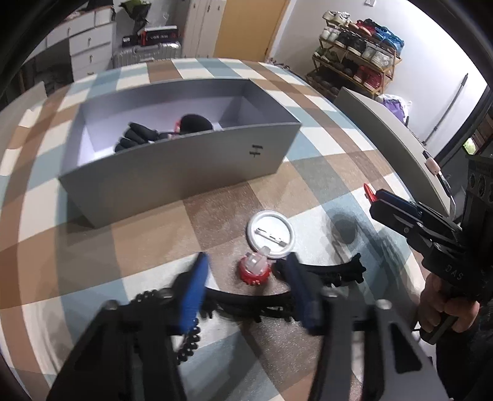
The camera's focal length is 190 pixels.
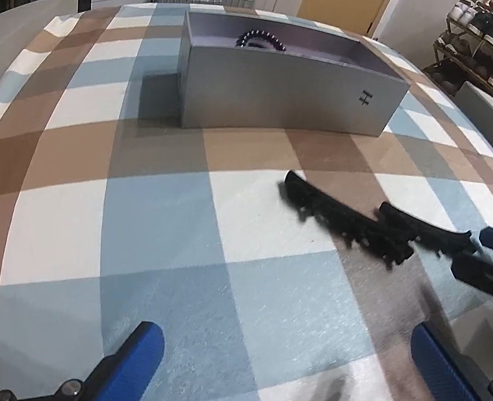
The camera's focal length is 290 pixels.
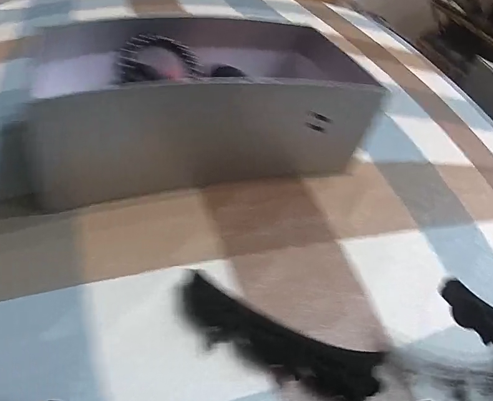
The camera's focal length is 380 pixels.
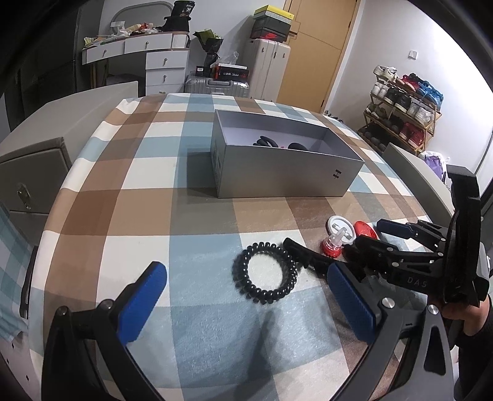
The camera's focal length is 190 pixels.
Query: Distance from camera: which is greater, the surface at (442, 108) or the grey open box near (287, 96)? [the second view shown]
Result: the surface at (442, 108)
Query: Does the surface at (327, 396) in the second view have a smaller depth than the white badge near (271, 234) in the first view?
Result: yes
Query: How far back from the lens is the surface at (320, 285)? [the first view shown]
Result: 3.2 inches
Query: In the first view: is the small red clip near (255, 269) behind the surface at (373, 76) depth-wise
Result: no
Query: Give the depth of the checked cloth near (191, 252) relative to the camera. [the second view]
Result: 5.6 inches
